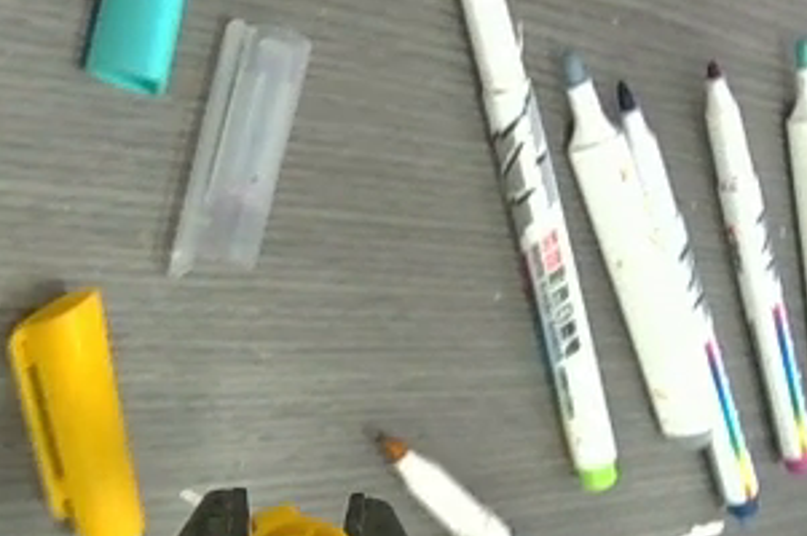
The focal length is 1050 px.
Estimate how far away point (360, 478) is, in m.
0.215
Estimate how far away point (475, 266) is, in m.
0.224
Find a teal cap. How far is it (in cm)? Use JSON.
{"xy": [143, 4], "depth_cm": 15.8}
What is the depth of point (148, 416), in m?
0.181
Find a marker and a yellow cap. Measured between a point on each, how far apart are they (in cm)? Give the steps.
Marker: pixel (510, 111), depth: about 21.1 cm
Yellow cap: pixel (60, 347), depth: about 15.8 cm
Gap in the image plane: about 9.3 cm
Depth gap = 21.1 - 15.8 = 5.3 cm
Distance = sqrt(gap in the image plane^2 + depth gap^2) = sqrt(9.3^2 + 5.3^2) = 10.7 cm
